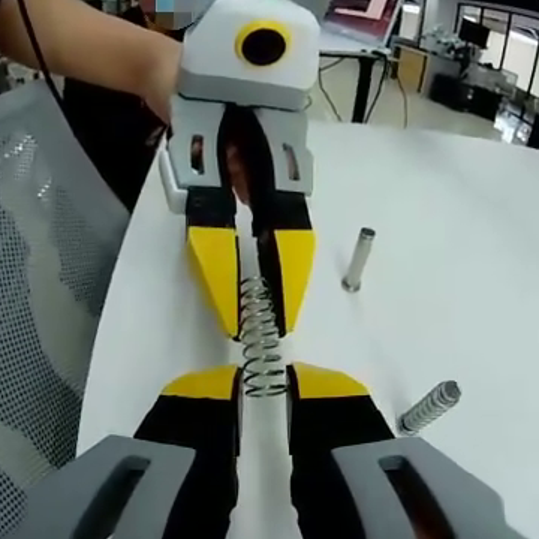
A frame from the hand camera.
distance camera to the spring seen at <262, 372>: 0.12 metres.
